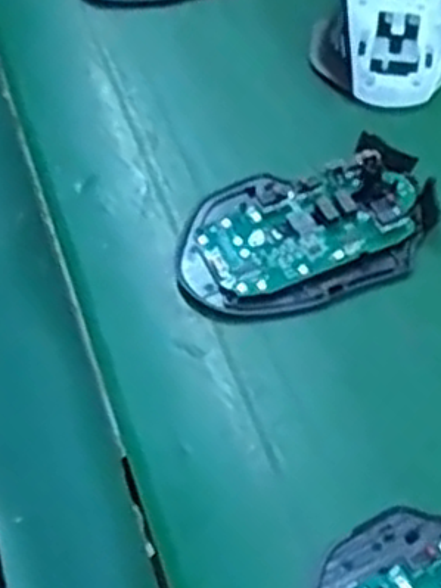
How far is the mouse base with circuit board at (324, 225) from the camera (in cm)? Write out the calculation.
Opposite edges: (177, 283), (434, 180)
True size ≈ 12.1 cm
Apparent size = √((434 - 177)² + (283 - 180)²) = 277 px
Focal length ≈ 980 px
Distance from the camera = focal length × true size / apparent size = 980 × 12.1 / 277 = 42.8 cm
